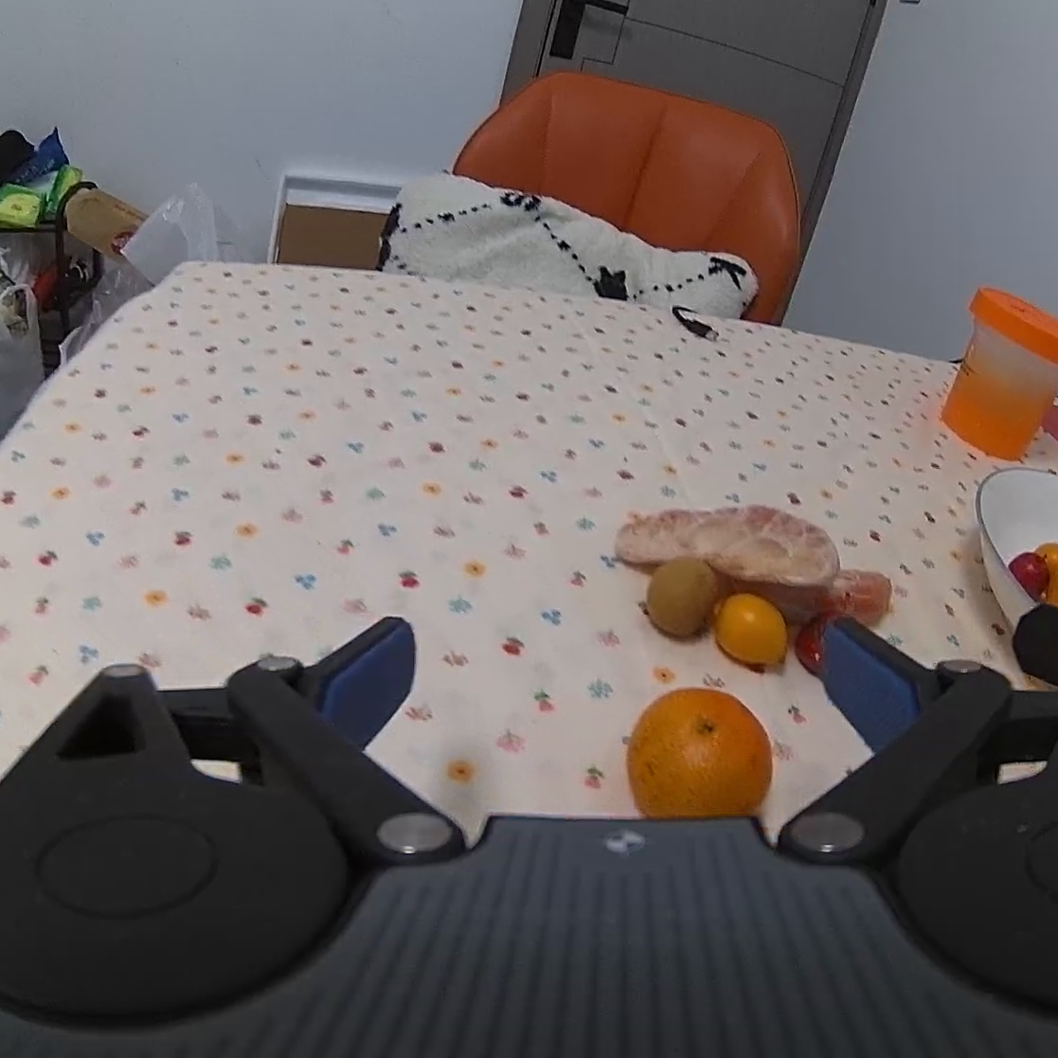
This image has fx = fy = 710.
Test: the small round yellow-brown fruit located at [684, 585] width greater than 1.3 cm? Yes
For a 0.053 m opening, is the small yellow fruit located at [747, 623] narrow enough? Yes
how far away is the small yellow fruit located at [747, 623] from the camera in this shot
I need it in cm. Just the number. 24.3
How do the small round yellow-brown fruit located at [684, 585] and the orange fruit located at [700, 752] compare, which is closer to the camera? orange fruit
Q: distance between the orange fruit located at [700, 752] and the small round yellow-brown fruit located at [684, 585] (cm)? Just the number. 8.1
